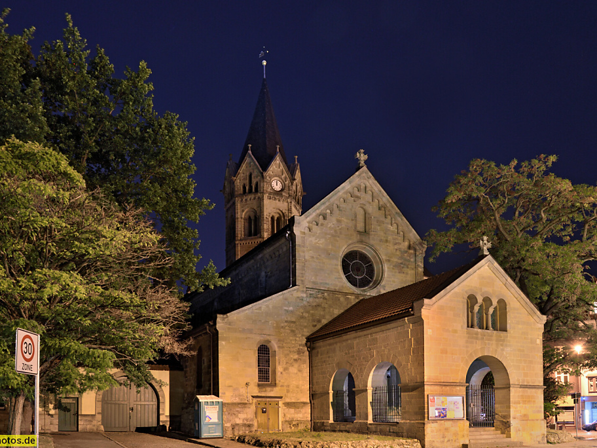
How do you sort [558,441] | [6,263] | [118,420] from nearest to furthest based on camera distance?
[6,263], [558,441], [118,420]

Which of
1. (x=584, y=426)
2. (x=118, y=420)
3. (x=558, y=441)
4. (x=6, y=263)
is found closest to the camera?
(x=6, y=263)

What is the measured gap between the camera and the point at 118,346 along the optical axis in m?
18.6

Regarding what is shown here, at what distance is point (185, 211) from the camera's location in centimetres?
2575

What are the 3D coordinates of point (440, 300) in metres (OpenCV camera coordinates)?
(5.58, 3.03, 23.92)

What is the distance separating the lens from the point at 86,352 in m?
16.7

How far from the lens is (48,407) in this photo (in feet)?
99.4

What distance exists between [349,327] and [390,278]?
767 centimetres

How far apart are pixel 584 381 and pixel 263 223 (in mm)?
35950

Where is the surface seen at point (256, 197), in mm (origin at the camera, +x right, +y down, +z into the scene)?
(-3665, -2299, 52781)

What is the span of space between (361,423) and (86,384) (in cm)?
1317

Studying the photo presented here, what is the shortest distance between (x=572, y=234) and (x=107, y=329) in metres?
23.0

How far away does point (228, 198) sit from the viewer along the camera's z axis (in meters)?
55.1

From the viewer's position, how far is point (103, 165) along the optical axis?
26.0 m

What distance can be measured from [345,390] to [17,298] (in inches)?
748

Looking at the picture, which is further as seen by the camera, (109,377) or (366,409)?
(366,409)

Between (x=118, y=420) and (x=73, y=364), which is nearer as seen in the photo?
(x=73, y=364)

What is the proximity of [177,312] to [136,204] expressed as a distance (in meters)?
5.11

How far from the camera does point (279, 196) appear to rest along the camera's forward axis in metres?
53.3

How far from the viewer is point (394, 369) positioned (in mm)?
35562

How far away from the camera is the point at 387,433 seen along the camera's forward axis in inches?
954

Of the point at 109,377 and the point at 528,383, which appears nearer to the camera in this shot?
the point at 109,377

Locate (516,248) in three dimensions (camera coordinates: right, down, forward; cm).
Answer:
(1059, 120, 2958)
